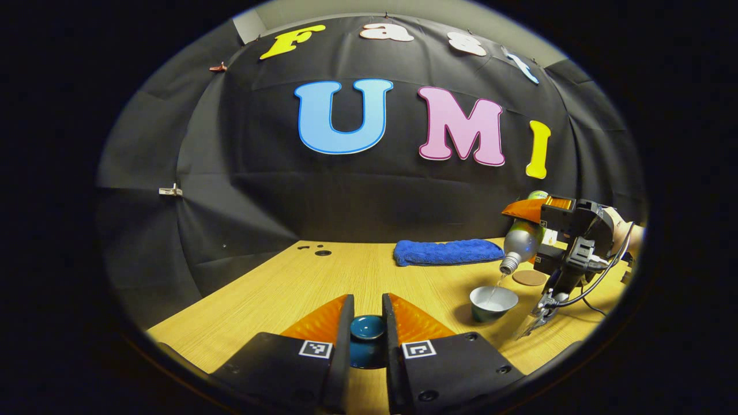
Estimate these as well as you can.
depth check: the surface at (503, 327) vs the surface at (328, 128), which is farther surface at (328, 128)
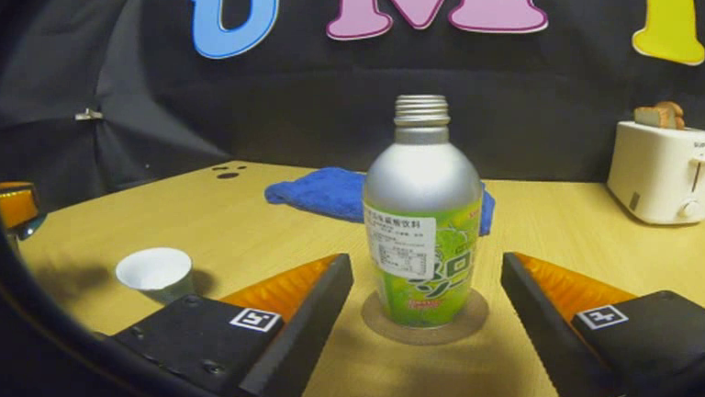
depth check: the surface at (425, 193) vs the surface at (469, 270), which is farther surface at (469, 270)
